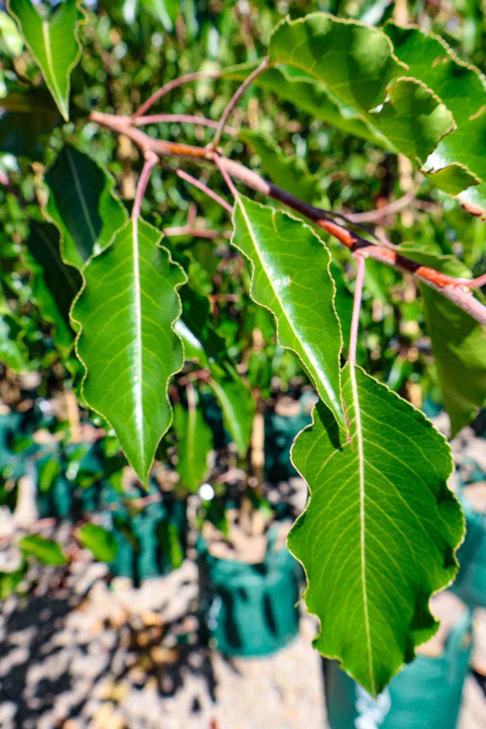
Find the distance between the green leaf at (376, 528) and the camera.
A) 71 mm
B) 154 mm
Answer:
B
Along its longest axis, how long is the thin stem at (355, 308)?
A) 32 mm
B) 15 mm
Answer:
A
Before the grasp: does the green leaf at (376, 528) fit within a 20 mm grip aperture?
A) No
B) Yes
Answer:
A
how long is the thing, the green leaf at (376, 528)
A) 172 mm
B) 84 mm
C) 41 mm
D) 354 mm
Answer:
B
